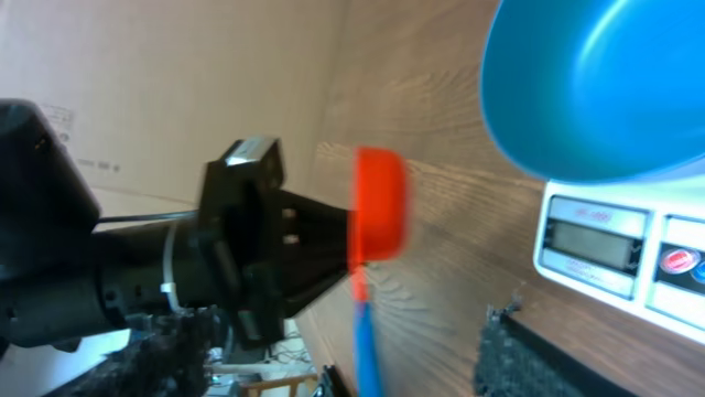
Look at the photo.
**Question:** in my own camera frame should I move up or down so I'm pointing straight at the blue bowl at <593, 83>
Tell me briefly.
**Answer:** Up in the wrist-cam view.

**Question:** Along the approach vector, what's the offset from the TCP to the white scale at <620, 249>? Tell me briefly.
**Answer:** Around 115 mm to go.

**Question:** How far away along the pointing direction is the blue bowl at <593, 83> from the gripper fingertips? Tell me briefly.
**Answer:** I'd say 167 mm.

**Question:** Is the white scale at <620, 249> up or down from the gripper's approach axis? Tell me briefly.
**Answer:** It's down in the gripper's frame.

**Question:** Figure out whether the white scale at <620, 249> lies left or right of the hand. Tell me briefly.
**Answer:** Right, no doubt.

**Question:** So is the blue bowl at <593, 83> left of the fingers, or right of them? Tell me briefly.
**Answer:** Looks like right.

